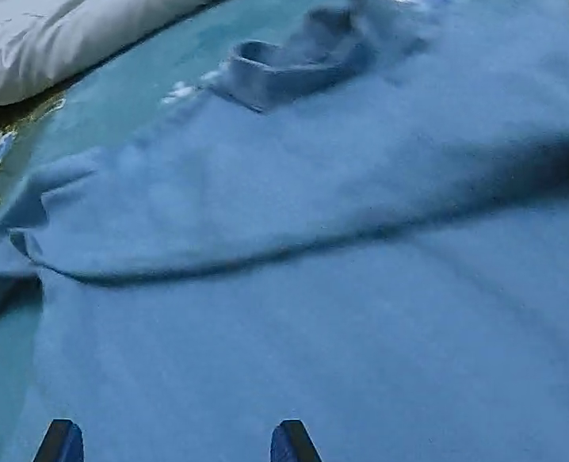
- distance from camera to the spot at (162, 359)?
- approximately 20 centimeters
- Measure the spot at (349, 59) to the spot at (509, 173), straight line.
- approximately 13 centimeters
- Which is the more faraway one, the spot at (463, 416) or the spot at (346, 308)?
- the spot at (346, 308)
- How far is the spot at (398, 215) from me, looking through this camera?
- approximately 19 centimeters
- At what distance from the camera does the spot at (349, 59) appear?
- approximately 27 centimeters
- Can you see whether the spot at (509, 173) or the spot at (430, 437) is farther from the camera?
- the spot at (509, 173)
